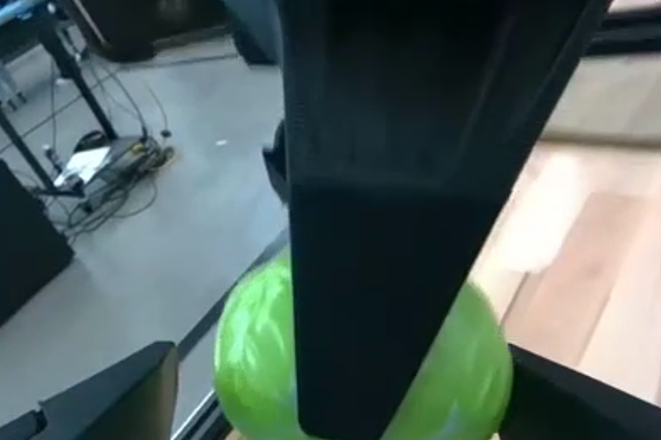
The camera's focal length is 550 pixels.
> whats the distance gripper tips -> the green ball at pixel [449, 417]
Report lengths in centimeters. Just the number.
2.9
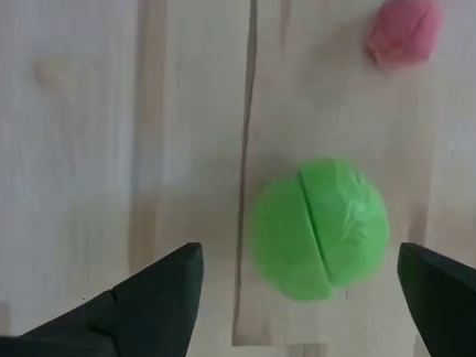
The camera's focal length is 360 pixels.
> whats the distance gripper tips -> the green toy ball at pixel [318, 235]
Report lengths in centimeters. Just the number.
1.1
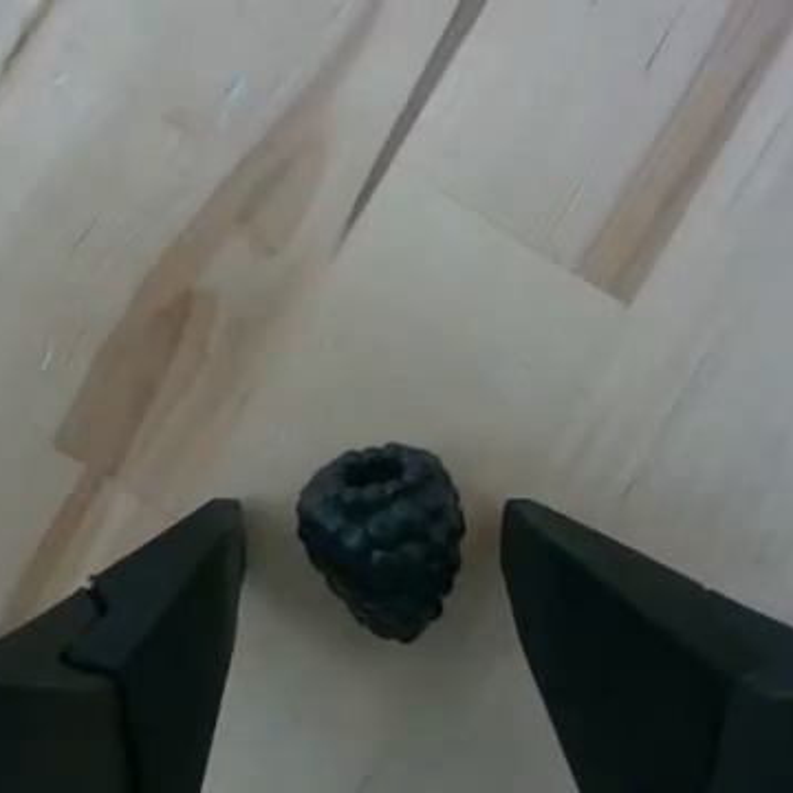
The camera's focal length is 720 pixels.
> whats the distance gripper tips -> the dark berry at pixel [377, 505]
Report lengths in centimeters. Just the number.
1.7
